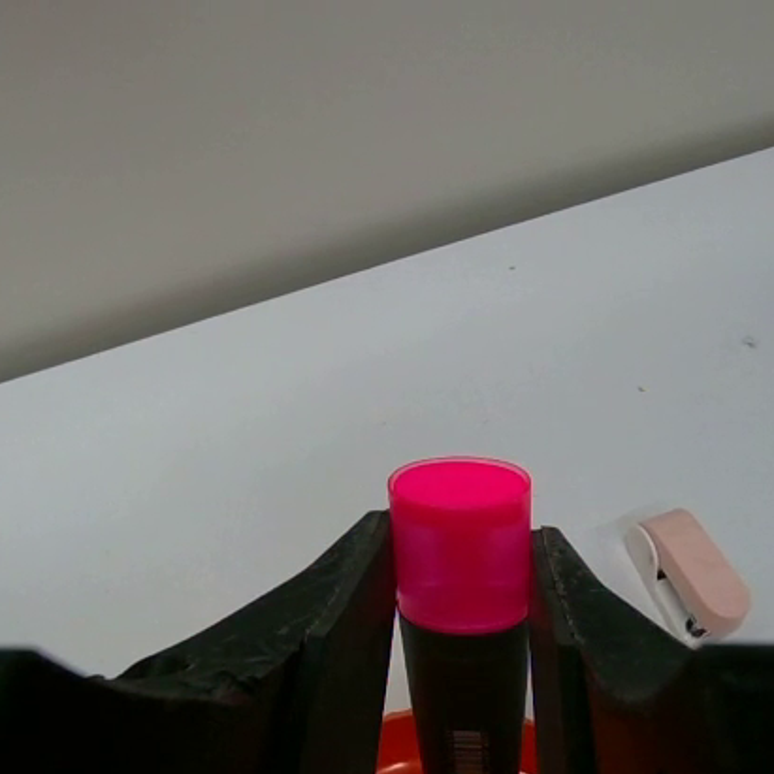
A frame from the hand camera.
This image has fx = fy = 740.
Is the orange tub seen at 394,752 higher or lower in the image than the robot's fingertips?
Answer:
In the image, the orange tub seen at 394,752 appears lower than the robot's fingertips.
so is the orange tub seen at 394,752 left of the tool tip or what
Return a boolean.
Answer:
true
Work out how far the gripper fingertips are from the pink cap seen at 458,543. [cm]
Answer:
The fingertips are 1.7cm from the pink cap seen at 458,543.
